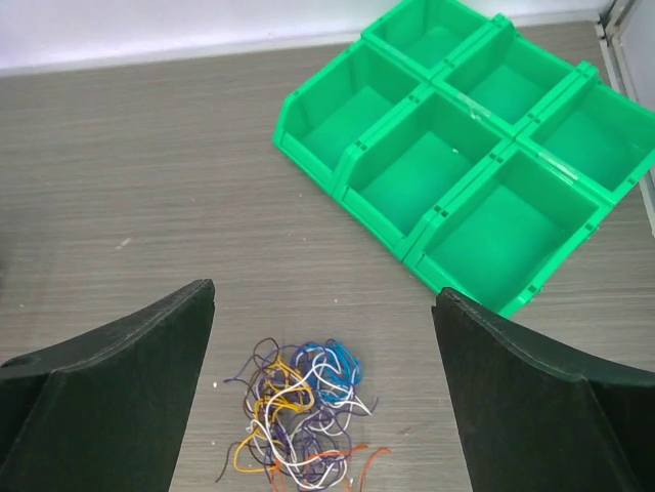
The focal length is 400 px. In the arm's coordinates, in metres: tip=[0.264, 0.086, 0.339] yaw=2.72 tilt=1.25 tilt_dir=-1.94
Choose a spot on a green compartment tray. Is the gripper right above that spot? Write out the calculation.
Green compartment tray: at (522, 190)
Where the gripper would land: (371, 367)
Error right in the picture ≈ 0.190 m
Error up in the picture ≈ 0.201 m
Picture right, in the arm's axes = (cos(yaw), sin(yaw)) = (cos(2.72), sin(2.72)) = (-0.912, 0.409)
Picture up, in the arm's axes = (-sin(yaw), cos(yaw)) = (-0.409, -0.912)
Move = error right × picture right + error up × picture up = 0.190 × (-0.912, 0.409) + 0.201 × (-0.409, -0.912) = (-0.255, -0.106) m
Goal = tip + move = (0.264, 0.086) + (-0.255, -0.106) = (0.009, -0.020) m
Length of the move = √((-0.255)² + (-0.106)²) = 0.276 m
Lined up (within 0.02 m)? 0.276 ≥ 0.02, so no
